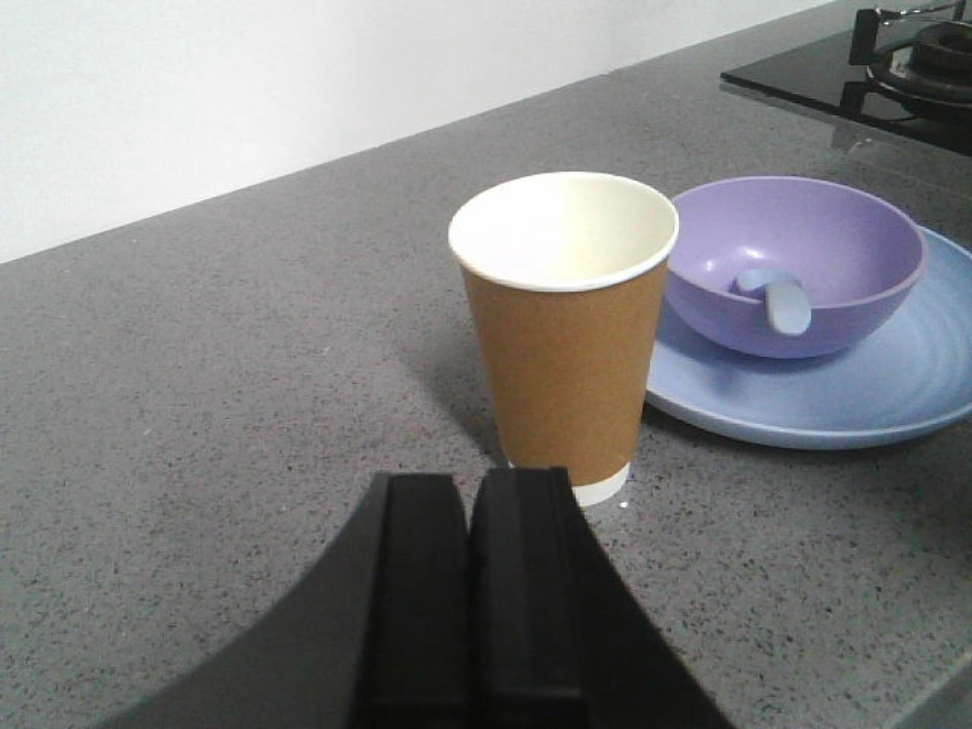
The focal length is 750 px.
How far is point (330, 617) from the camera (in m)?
0.076
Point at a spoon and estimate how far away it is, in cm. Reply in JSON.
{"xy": [778, 296], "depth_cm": 35.6}
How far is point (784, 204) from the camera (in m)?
0.448
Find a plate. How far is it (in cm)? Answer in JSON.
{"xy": [852, 400], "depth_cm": 36.9}
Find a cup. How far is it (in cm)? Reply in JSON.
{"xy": [567, 334], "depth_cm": 27.4}
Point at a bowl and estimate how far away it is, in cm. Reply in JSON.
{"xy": [793, 261], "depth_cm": 45.1}
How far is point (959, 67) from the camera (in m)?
0.622
